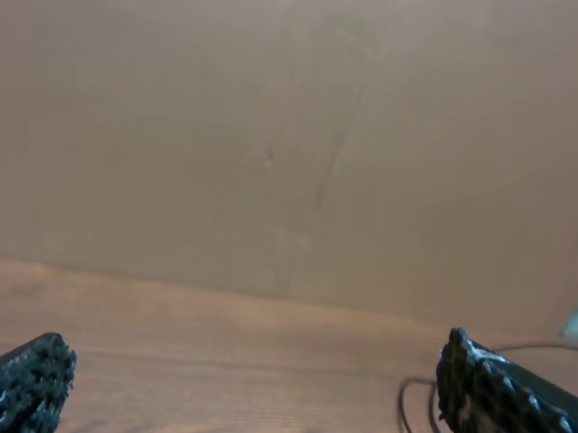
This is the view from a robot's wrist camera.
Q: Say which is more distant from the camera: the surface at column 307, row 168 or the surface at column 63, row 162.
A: the surface at column 307, row 168
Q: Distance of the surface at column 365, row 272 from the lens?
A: 708 millimeters
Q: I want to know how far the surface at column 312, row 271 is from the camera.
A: 676 millimeters
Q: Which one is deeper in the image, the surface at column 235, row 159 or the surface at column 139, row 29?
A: the surface at column 235, row 159
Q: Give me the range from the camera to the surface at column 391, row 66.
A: 566 millimeters
